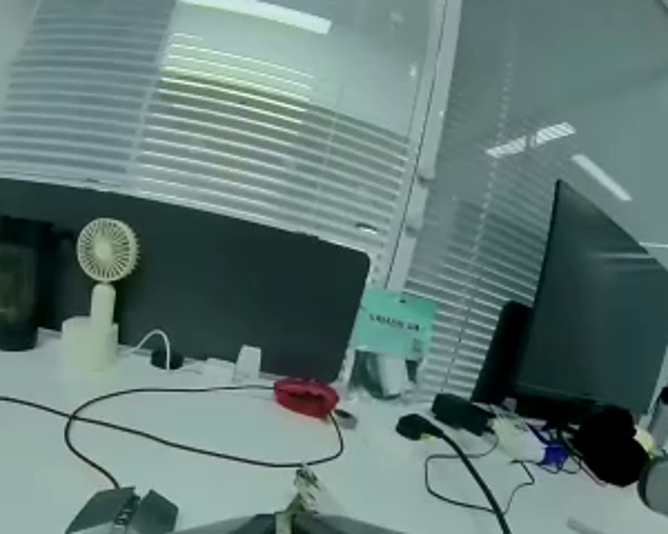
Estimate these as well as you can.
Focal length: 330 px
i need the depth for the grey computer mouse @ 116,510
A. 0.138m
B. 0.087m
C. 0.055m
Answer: A.
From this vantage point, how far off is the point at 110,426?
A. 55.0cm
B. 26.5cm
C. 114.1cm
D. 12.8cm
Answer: B.
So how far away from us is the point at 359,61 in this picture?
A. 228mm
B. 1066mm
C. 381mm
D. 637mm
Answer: D.
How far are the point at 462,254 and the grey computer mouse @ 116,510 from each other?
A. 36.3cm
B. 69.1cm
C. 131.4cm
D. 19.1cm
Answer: B.
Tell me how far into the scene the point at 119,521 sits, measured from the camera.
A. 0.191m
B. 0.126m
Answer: B.
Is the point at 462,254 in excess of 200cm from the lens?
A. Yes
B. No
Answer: B.
